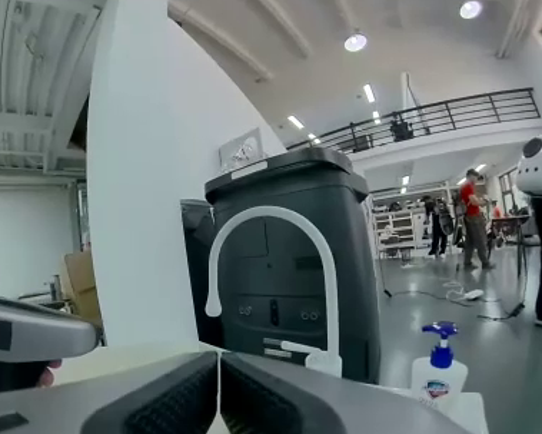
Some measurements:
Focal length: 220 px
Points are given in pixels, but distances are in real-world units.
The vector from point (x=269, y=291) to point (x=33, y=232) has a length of 3.90 metres.
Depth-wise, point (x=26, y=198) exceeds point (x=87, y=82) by 0.75 metres.
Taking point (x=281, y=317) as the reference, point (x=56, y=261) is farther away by 1.68 metres.
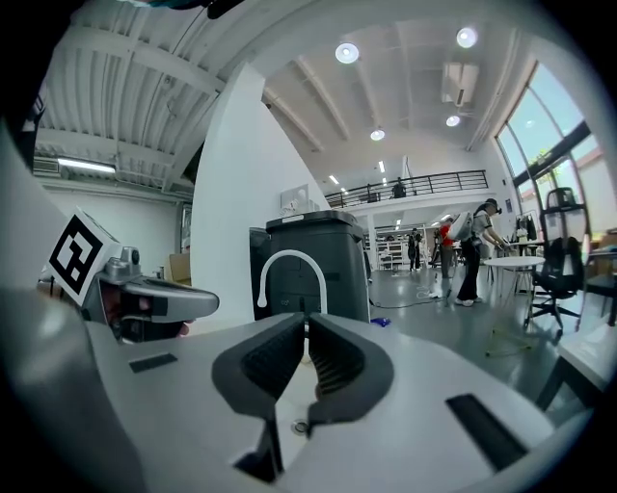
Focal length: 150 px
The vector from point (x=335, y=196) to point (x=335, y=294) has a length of 6.17 metres.
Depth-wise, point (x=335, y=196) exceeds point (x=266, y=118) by 4.10 metres.
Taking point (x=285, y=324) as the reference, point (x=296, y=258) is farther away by 0.69 metres.
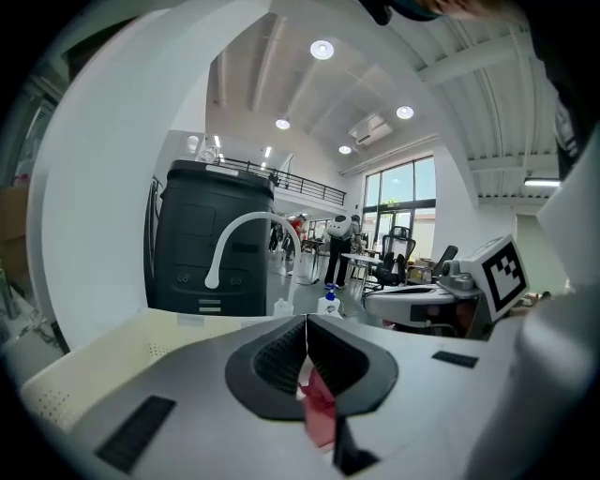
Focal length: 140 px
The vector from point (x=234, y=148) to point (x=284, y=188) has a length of 2.59 metres.
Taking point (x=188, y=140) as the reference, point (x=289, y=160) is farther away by 4.19 metres.
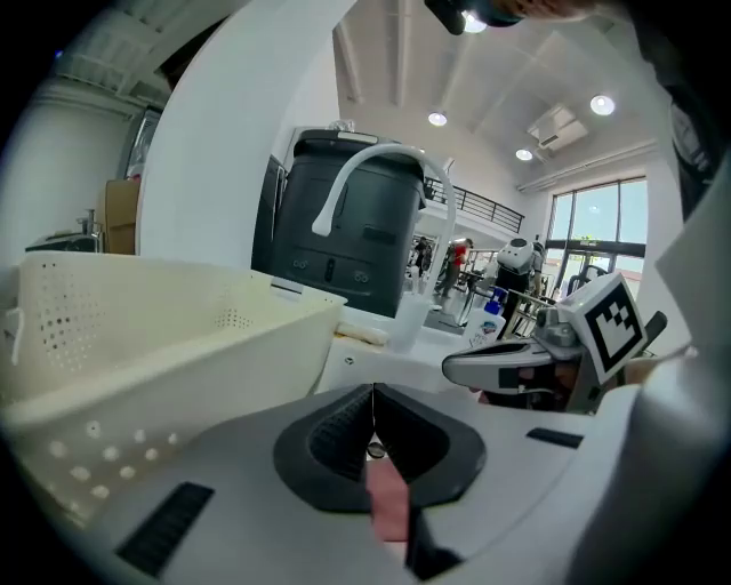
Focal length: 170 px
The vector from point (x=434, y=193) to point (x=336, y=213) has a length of 5.77 metres.
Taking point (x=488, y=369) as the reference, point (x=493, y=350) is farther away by 0.03 metres.
